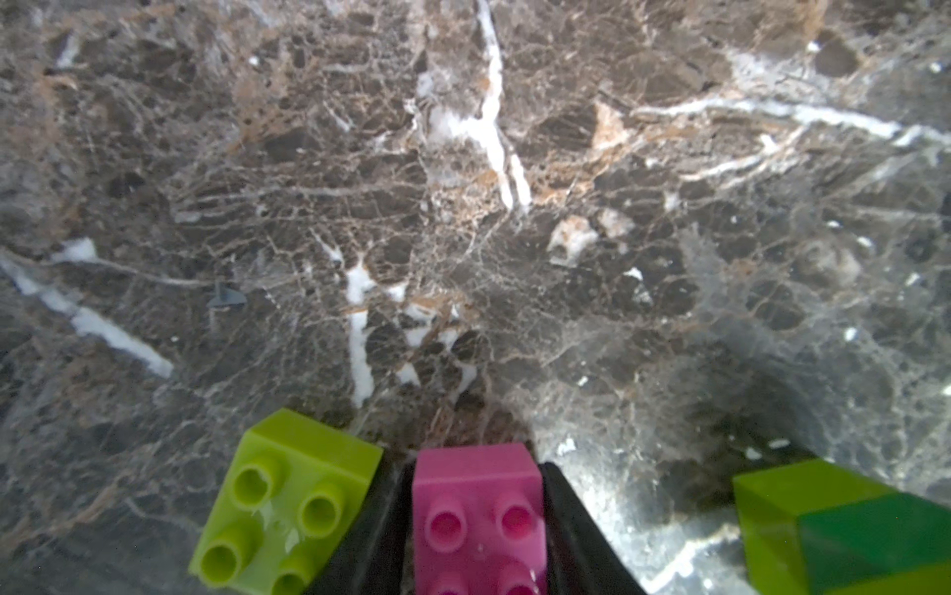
the loose lime brick at column 283, row 505 side relative to gripper (left/right) ... left
the pink brick at column 478, row 514 distance (gripper tips) (centimetres) ... 1.9
camera-to-loose lime brick at column 283, row 505 distance (centimetres) ... 7.5
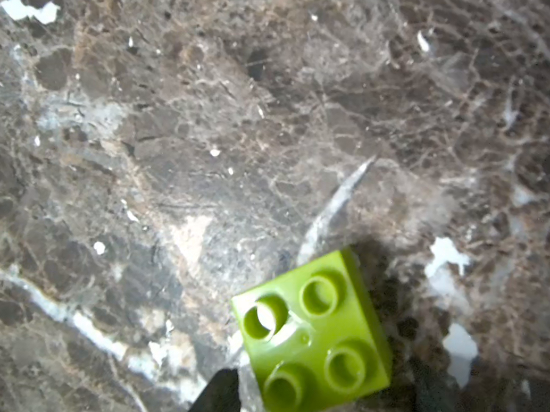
the loose lime brick at column 309, row 337 distance (gripper tips) (centimetres) ... 1.6
